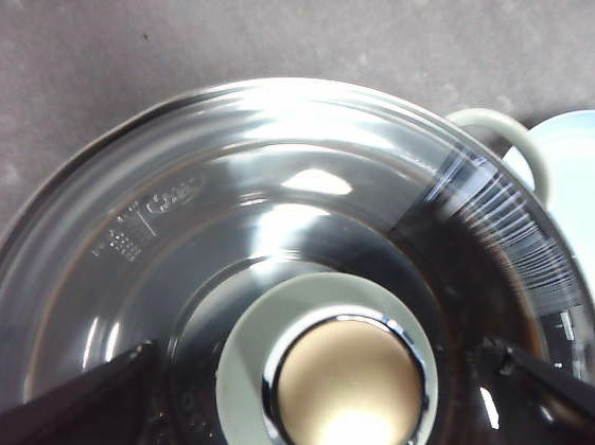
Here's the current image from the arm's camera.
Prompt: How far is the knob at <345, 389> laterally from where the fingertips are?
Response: Just about 0.005 meters to the right.

